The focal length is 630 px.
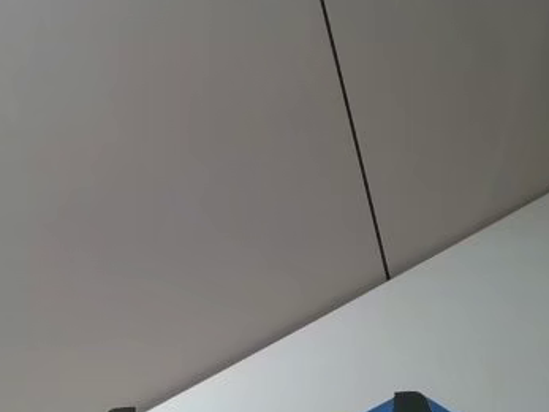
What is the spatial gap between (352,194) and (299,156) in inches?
2.90

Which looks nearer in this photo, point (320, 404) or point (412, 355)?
point (320, 404)

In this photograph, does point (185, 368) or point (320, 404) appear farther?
point (185, 368)

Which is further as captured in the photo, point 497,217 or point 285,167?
point 497,217

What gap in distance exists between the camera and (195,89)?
1.745 feet

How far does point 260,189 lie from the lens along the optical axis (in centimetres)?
57.7

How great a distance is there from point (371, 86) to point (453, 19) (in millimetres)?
122

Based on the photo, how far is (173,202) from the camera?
0.534 meters

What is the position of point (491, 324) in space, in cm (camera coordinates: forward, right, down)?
(54.5, 18.5, 10.1)

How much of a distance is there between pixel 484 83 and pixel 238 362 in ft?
1.305

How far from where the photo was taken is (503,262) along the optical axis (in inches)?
24.95

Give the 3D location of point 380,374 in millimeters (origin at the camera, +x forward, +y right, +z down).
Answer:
(512, 86, 137)

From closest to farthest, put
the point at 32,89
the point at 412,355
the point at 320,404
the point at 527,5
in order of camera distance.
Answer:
the point at 32,89 → the point at 320,404 → the point at 412,355 → the point at 527,5

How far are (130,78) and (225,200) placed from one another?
5.35 inches

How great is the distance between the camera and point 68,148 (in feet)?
1.580

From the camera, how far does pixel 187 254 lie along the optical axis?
547 millimetres

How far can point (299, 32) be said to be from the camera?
0.575 meters

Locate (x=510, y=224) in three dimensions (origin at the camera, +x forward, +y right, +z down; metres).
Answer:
(0.705, 0.259, 0.020)

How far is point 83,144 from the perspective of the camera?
487 millimetres

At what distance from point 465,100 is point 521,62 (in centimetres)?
8.8

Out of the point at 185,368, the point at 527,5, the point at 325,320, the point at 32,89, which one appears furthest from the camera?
the point at 527,5

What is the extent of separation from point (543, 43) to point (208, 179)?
431mm

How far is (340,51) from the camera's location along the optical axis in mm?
600
